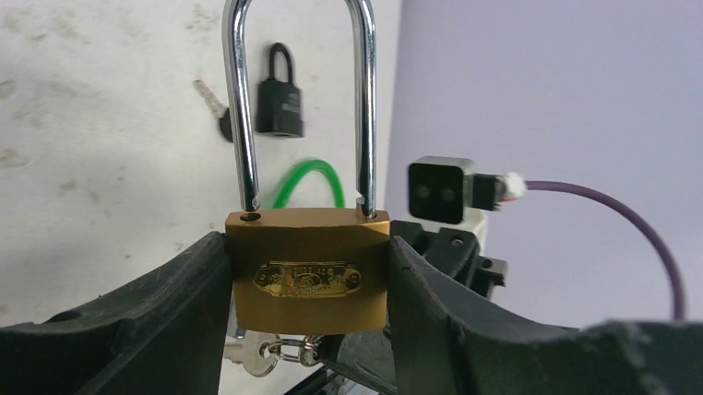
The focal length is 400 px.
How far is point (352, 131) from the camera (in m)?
0.592
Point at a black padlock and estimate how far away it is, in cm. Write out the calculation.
Position in the image: (279, 115)
Opposite edges: (280, 42), (280, 136)
Apparent span = 136 - 42 = 94 px
True span ≈ 9.1 cm
Depth = focal length * true span / apparent span = 400 * 9.1 / 94 = 38.7 cm
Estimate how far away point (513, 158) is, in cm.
72.9
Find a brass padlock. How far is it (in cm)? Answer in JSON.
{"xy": [308, 254], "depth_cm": 13.4}
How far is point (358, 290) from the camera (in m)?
0.138
